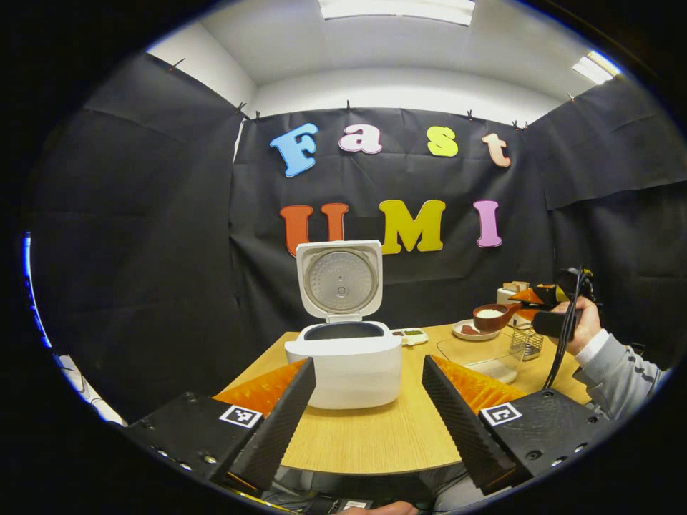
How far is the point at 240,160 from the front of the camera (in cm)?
103.1

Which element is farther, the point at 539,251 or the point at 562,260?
the point at 539,251

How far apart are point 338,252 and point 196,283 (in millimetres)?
640

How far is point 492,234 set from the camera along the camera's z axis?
0.99m

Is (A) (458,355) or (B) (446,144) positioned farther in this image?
(B) (446,144)

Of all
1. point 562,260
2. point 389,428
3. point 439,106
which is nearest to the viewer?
point 389,428

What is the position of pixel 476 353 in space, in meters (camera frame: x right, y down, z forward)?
(0.386, 0.328, 0.537)

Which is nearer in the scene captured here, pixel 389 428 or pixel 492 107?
pixel 389 428

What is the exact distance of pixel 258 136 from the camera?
3.444 ft

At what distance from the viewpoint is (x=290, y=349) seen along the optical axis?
0.36m

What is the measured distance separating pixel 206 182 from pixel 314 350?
3.069ft

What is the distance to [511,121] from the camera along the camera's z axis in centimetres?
99.0

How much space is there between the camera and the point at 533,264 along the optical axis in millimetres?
909

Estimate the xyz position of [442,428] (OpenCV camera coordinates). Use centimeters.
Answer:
(15.7, 34.0, 26.1)

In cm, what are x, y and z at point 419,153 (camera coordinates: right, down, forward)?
(37.5, -61.8, 102.2)

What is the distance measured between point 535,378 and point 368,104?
1.58 metres

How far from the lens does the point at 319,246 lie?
1.905 feet

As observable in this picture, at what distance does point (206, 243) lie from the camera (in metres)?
0.86

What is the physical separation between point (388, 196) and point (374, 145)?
12.84 inches

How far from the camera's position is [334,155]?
104.2 centimetres

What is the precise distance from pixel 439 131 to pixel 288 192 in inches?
35.05

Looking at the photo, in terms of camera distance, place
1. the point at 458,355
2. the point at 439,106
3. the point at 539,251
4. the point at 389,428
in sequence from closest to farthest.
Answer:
the point at 389,428, the point at 458,355, the point at 539,251, the point at 439,106

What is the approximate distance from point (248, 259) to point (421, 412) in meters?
0.97
